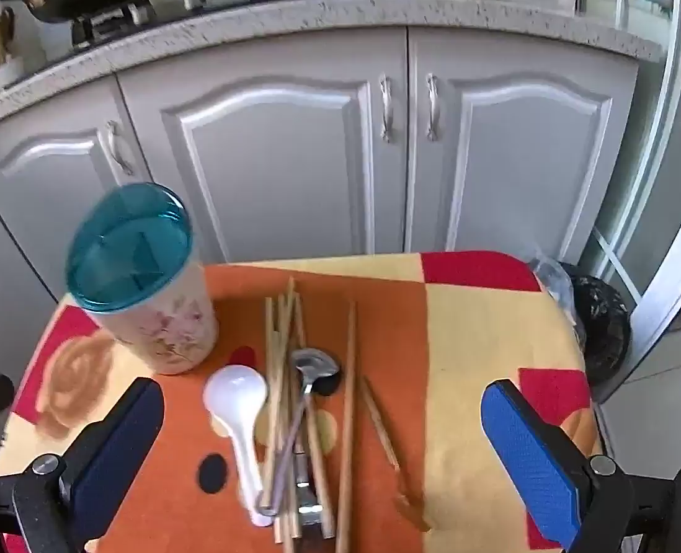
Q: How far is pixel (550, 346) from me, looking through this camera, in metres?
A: Pixel (550, 346) lies at roughly 0.327 m from the camera.
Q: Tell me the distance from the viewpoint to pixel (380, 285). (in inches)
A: From the viewpoint of this photo, pixel (380, 285) is 15.7 in away.
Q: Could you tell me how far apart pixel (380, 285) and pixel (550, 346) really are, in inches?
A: The real-world distance between pixel (380, 285) and pixel (550, 346) is approximately 7.3 in.
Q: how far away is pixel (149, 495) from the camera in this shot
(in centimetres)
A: From where the picture was taken, pixel (149, 495) is about 24.9 cm away.
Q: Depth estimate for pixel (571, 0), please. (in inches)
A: From the viewpoint of this photo, pixel (571, 0) is 22.7 in away.
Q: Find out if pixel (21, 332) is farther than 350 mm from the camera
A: yes
